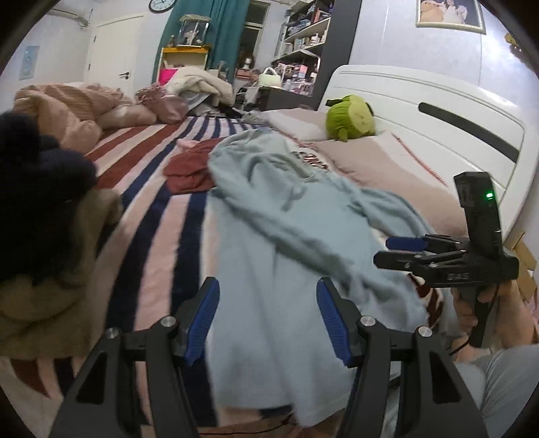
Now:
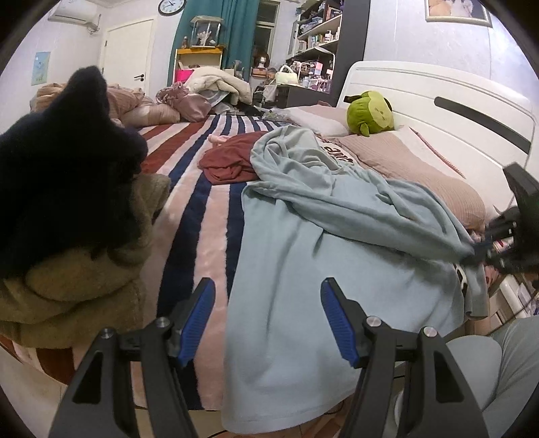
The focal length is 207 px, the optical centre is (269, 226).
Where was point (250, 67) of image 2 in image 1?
[234, 68]
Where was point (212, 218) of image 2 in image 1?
[164, 233]
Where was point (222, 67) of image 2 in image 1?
[207, 68]
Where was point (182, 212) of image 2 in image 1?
[138, 225]
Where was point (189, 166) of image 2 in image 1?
[153, 174]
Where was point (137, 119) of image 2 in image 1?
[114, 121]
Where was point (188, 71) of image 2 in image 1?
[172, 71]
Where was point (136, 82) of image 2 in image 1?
[121, 79]
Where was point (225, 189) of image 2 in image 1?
[185, 200]
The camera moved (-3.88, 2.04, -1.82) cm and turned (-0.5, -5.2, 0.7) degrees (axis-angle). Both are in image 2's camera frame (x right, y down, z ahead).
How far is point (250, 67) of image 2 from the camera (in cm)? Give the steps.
Same point in image 1: (234, 68)
Lens distortion: too large to triangulate
Estimated depth ~ 228.3 cm
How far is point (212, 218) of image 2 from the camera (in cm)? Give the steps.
Same point in image 1: (164, 233)
Lens distortion: too large to triangulate
Estimated depth ~ 29.5 cm
